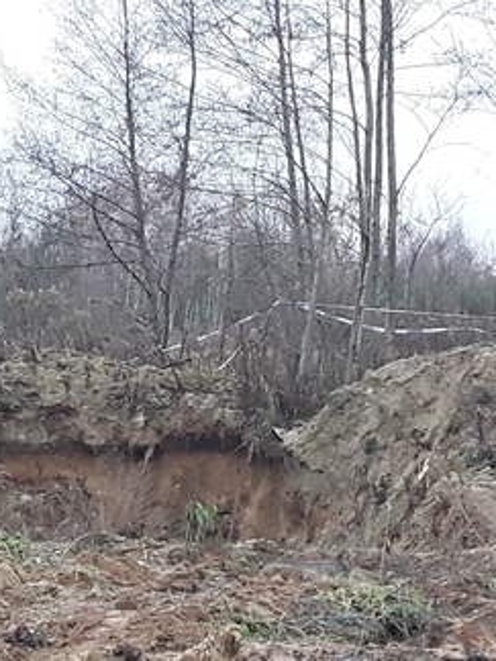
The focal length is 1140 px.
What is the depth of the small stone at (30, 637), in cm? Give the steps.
Endpoints: (11, 632), (46, 640)
Physical span ≈ 14.3 cm
Apparent span = √((46 - 11)² + (640 - 632)²) = 36 px
Distance from the camera = focal length · physical span / apparent span = 1140 · 14.3 / 36 = 452.8 cm
